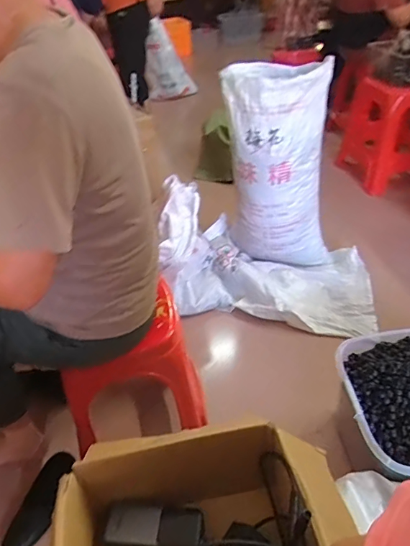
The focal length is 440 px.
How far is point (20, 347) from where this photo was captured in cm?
77.9

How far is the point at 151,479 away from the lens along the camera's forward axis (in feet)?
1.940

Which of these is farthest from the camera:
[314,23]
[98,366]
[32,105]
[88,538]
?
[314,23]

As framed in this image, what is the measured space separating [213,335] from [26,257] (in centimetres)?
114.2

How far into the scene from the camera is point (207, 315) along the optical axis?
1591 mm

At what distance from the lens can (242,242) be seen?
5.499 feet

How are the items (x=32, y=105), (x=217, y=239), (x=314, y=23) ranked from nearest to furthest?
1. (x=32, y=105)
2. (x=217, y=239)
3. (x=314, y=23)

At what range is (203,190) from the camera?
229.8 cm

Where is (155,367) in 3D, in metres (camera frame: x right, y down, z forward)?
(-0.108, 0.208, 0.960)

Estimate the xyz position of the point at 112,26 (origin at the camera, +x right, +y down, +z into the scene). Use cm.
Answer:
(-48.3, -128.8, 228.4)

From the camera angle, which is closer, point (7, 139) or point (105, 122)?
point (7, 139)

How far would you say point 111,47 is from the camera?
2.421 meters

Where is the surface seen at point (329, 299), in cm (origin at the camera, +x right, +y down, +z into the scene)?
(44.6, 9.4, 156.0)

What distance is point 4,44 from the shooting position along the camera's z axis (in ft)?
1.871

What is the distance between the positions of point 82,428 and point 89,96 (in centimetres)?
70.5

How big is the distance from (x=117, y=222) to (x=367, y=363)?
2.359 ft

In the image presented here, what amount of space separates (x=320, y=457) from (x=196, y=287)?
98.1cm

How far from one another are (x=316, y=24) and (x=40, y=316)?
2.507 metres

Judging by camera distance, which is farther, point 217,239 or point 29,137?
point 217,239

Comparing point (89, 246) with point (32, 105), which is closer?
point (32, 105)

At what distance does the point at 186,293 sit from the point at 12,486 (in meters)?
0.763

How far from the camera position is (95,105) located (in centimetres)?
55.8

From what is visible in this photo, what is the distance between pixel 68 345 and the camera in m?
0.777
